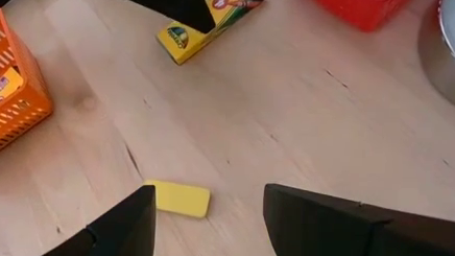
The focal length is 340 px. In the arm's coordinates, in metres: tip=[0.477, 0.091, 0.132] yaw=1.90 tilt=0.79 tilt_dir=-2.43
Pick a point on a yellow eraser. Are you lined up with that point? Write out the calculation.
Yellow eraser: at (182, 200)
Going straight down, the gripper lands at: (271, 239)
Error right in the image: about -0.062 m
Error up in the image: about 0.030 m
Image right, in the arm's axes = (cos(yaw), sin(yaw)) = (cos(1.90), sin(1.90)) = (-0.323, 0.946)
Image up, in the arm's axes = (-sin(yaw), cos(yaw)) = (-0.946, -0.323)
Move = error right * image right + error up * image up = -0.062 * (-0.323, 0.946) + 0.030 * (-0.946, -0.323) = (-0.008, -0.068) m
New position = tip + move = (0.477, 0.091) + (-0.008, -0.068) = (0.469, 0.023) m
Distance to move = sqrt((-0.008)^2 + (-0.068)^2) = 0.068 m
Lined up (within 0.02 m)? 0.068 >= 0.02, so no
